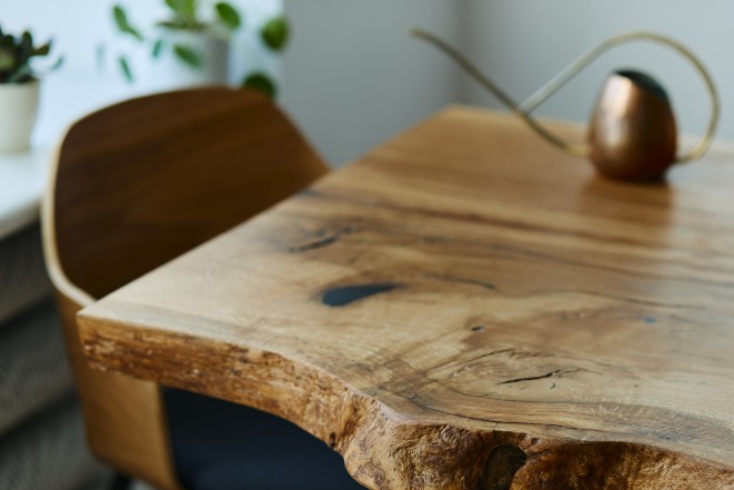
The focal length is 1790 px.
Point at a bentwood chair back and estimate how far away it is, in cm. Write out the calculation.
Position in the image: (153, 221)
Endpoints: (90, 445), (203, 91)
Size in the image = sqrt((203 - 90)^2 + (445 - 91)^2) = 372 px
Real size: about 38.9 cm
Distance = focal length * real size / size in the image = 1790 * 38.9 / 372 = 187.2 cm
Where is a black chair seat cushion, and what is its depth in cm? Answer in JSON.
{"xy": [267, 465], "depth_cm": 173.7}
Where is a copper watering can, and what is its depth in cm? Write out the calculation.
Position in the image: (616, 111)
Endpoints: (412, 33), (710, 140)
Size in the image = sqrt((710 - 412)^2 + (140 - 33)^2) = 317 px
Real size: about 31.9 cm
Distance = focal length * real size / size in the image = 1790 * 31.9 / 317 = 180.1 cm
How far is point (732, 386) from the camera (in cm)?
134.7
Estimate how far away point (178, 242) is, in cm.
192.0
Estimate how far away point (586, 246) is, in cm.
160.7
